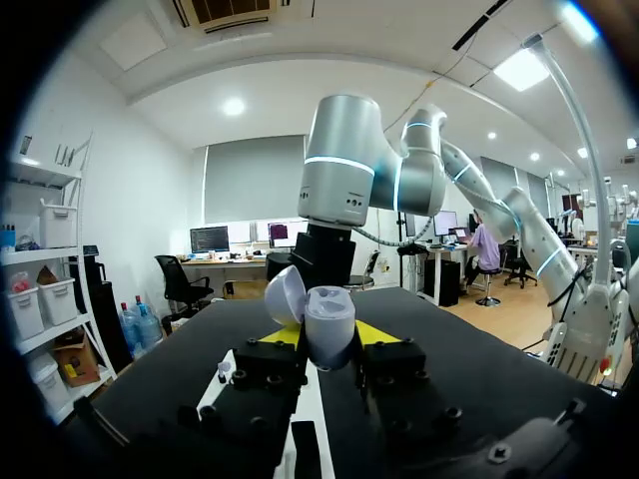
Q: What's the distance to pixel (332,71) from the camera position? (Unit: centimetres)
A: That's 148.5 cm.
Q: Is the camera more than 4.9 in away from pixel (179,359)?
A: Yes
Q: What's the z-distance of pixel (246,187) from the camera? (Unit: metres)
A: It's 2.844 m away.
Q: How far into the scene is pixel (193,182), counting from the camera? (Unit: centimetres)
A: 272.4 cm from the camera.
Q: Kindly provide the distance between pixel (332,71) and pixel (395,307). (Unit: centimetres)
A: Roughly 203.4 cm.
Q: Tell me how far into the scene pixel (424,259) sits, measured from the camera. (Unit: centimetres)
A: It's about 266.0 cm away.
